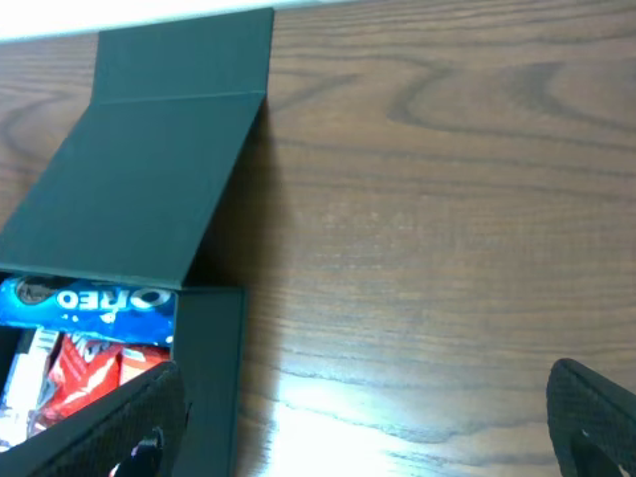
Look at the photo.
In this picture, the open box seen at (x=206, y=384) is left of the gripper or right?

left

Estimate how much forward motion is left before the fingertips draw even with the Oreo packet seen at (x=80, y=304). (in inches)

~7.7 in

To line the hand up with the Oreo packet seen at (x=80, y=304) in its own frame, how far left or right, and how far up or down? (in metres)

left 0.211 m / down 0.107 m

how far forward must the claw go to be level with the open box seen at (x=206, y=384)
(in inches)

~6.5 in

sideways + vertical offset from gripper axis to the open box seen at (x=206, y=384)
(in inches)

left 4.5 in / down 6.2 in

